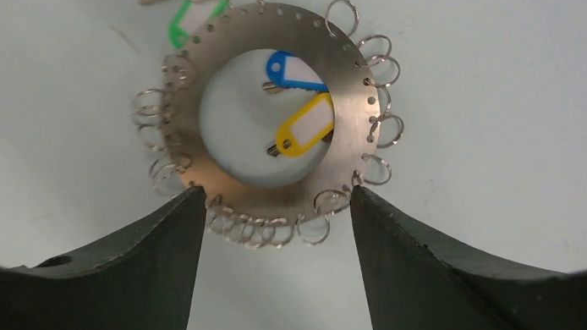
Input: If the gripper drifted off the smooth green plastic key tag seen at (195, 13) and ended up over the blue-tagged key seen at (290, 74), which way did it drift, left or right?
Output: right
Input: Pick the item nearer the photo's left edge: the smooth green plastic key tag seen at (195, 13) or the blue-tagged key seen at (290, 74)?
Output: the smooth green plastic key tag
